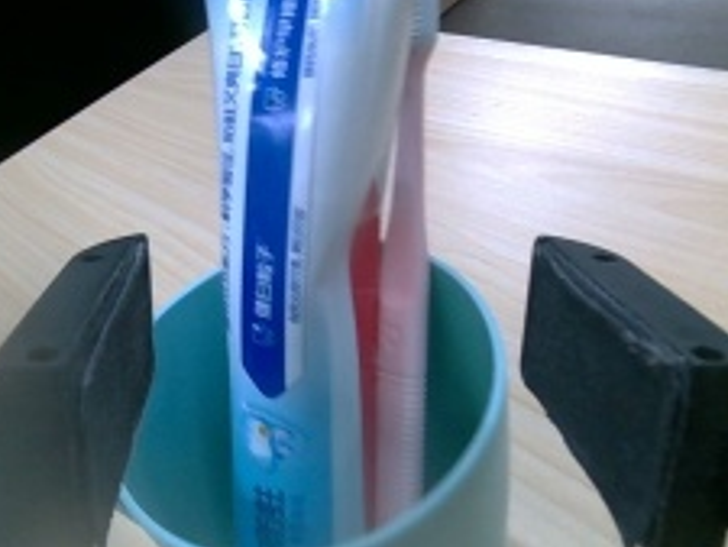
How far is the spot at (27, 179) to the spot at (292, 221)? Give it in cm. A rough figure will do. Just about 38cm.
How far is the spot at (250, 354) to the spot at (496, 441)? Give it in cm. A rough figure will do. Just about 5cm.
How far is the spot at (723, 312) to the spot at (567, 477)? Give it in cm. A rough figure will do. Just about 9cm.
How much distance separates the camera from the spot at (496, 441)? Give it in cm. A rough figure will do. It's 14cm away.
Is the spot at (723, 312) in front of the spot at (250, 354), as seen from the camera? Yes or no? no
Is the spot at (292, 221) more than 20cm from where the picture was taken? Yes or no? no
